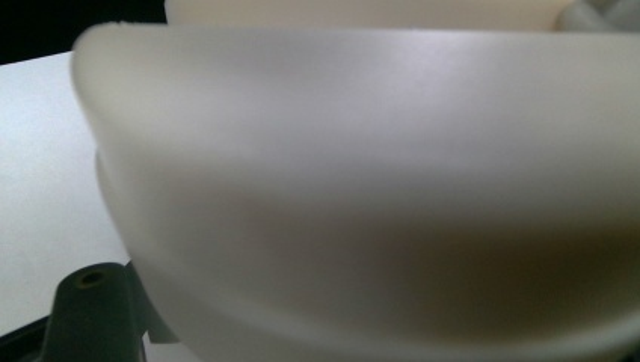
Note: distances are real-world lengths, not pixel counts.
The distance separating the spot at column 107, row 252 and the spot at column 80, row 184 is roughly 2.4in.
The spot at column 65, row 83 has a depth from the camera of 11.5in.
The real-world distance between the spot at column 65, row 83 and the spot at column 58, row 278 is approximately 9.0in.
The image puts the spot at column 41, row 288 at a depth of 5.4in.
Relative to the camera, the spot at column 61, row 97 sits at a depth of 10.7in.
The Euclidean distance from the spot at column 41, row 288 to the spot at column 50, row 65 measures 11.3in.
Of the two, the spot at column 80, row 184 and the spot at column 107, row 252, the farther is the spot at column 80, row 184.
